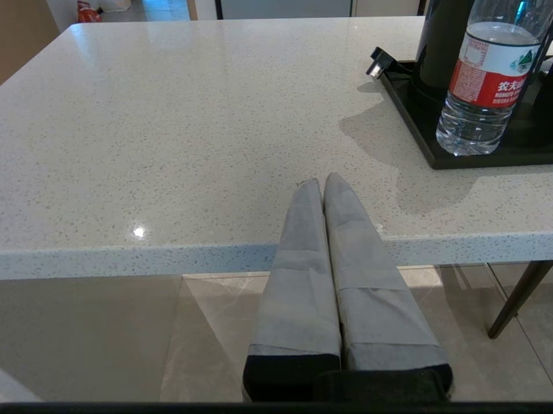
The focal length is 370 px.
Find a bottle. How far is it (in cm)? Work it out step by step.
Location: (508, 25)
Opposite edges: (458, 60), (523, 83)
Size in the image = √((523 - 458)² + (83 - 60)²) = 69 px
Real size ≈ 6.0 cm
Distance = focal length · real size / size in the image = 370 · 6.0 / 69 = 32.2 cm
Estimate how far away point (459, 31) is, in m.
0.396
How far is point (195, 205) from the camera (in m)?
0.344
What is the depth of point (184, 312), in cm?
127.5
